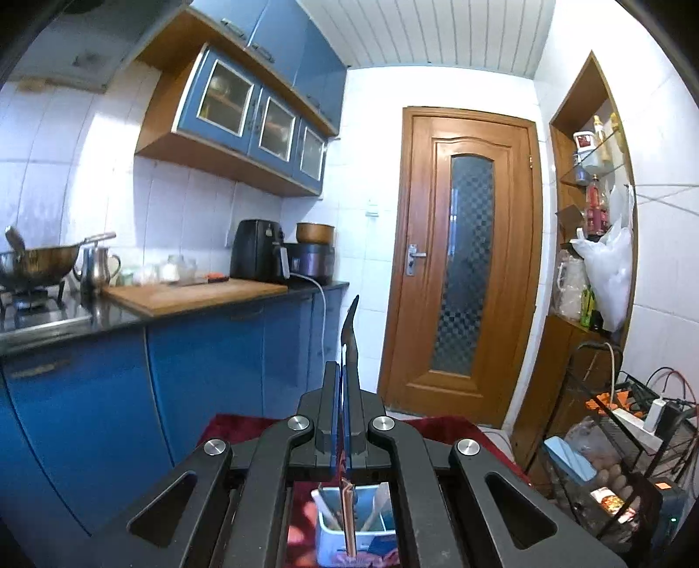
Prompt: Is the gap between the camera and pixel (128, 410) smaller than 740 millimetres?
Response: Yes

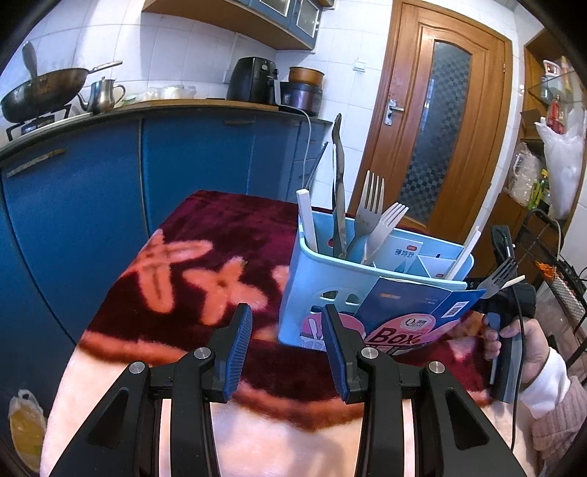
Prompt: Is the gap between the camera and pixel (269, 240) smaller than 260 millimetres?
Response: No

